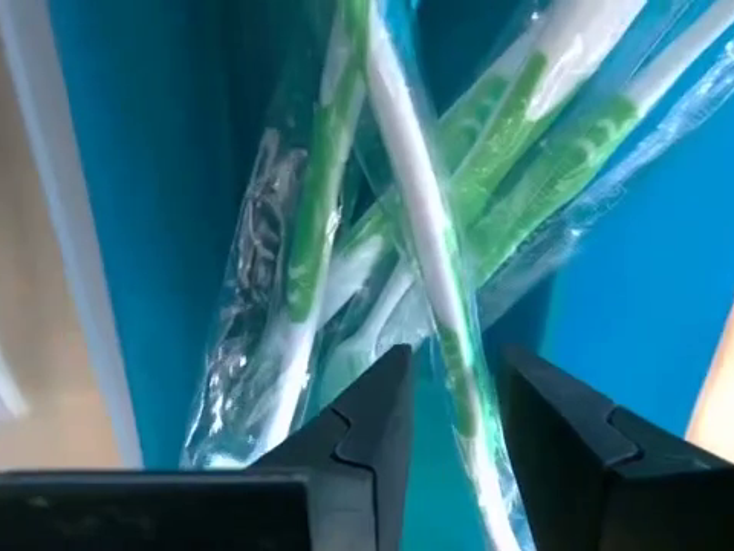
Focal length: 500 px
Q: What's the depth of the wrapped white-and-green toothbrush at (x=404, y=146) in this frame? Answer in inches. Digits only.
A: 3.7
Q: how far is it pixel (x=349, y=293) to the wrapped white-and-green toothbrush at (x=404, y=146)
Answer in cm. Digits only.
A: 4.6
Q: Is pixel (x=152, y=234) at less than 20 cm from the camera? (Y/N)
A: Y.
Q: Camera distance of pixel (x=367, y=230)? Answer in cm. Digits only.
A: 11.9
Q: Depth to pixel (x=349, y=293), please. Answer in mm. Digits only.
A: 128
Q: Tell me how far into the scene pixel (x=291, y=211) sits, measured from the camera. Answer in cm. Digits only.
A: 11.0
